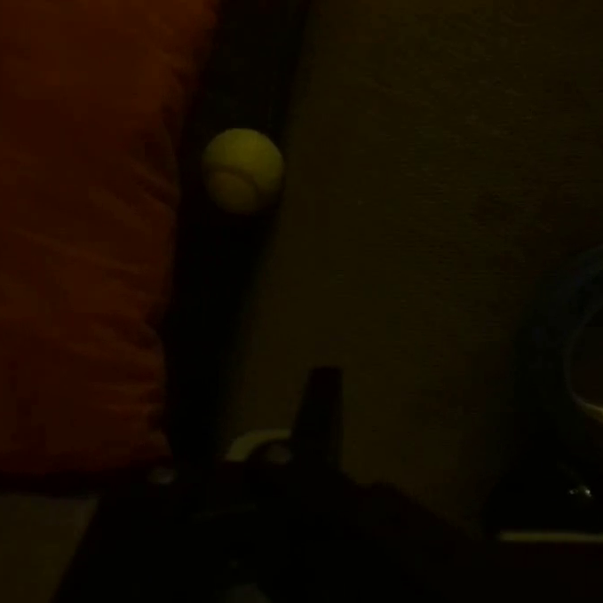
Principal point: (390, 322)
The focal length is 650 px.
Operator: Tell me the coordinates of the yellowish ball in the camera's frame of reference, where the axes are x right, y down, z forward, in millimeters.
Robot: (-106, -109, 471)
